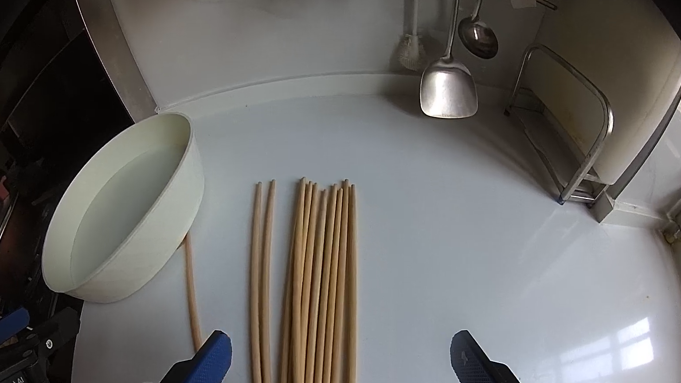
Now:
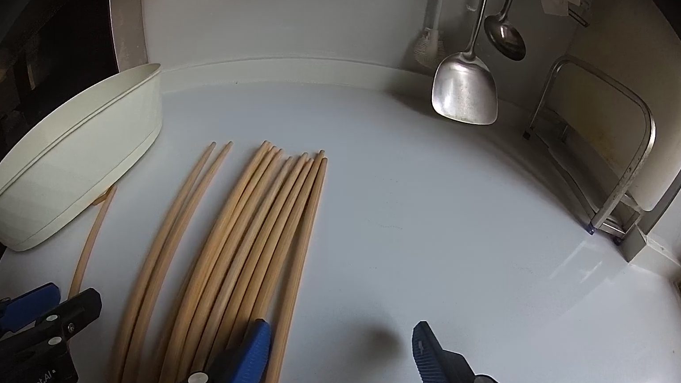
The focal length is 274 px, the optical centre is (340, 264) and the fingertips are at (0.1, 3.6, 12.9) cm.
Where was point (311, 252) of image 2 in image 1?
[358, 264]
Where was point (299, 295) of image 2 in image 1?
[358, 300]
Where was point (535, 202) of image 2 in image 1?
[511, 187]
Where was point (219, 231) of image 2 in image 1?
[298, 263]
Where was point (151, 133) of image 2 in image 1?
[201, 182]
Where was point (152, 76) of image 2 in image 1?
[191, 138]
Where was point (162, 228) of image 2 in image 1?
[251, 263]
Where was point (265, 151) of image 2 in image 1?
[305, 186]
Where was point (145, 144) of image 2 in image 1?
[200, 193]
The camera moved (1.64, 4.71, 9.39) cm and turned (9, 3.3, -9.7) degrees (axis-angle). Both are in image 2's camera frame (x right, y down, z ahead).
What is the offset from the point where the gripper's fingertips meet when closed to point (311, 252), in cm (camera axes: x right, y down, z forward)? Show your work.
In image 1: (358, 264)
Lens distortion: small
With the camera's turn undone = (358, 264) rotated by (-9, -3.3, 9.7) degrees = (338, 309)
Shift in y = 309 - 252 = 57 px
Pixels from centre = 309 - 264 = 45 px
Depth = (focal length * move down - pixels from centre * move ahead) / shift = (274 * 4.71 - 45 * 9.39) / 57 = (1290.54 - 422.55) / 57 = 867.99 / 57 = 15.2 cm
Right of the camera = (x - centre x) * depth / focal length = (311 - 340) * 15.2 / 274 = -1.6 cm
Down from the camera = (y - centre y) * depth / focal length = (252 - 264) * 15.2 / 274 = -0.7 cm
Offset = (right, down, depth) - fingertips = (-1.6, -0.7, 15.2) - (0.1, 3.6, 12.9) = (-1.7, -4.3, 2.3) cm
Between the fingers? no
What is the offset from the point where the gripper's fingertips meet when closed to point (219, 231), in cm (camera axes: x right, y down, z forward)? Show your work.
In image 1: (298, 263)
Lens distortion: small
With the camera's turn undone = (298, 263) rotated by (-9, -3.3, 9.7) degrees = (278, 298)
Shift in y = 298 - 231 = 67 px
Pixels from centre = 298 - 264 = 34 px
Depth = (focal length * move down - pixels from centre * move ahead) / shift = (274 * 4.71 - 34 * 9.39) / 67 = (1290.54 - 319.26) / 67 = 971.28 / 67 = 14.5 cm
Right of the camera ~ -6.9 cm
Down from the camera ~ -1.9 cm
Offset = (right, down, depth) - fingertips = (-6.9, -1.9, 14.5) - (0.1, 3.6, 12.9) = (-7.0, -5.5, 1.6) cm
Between the fingers? no
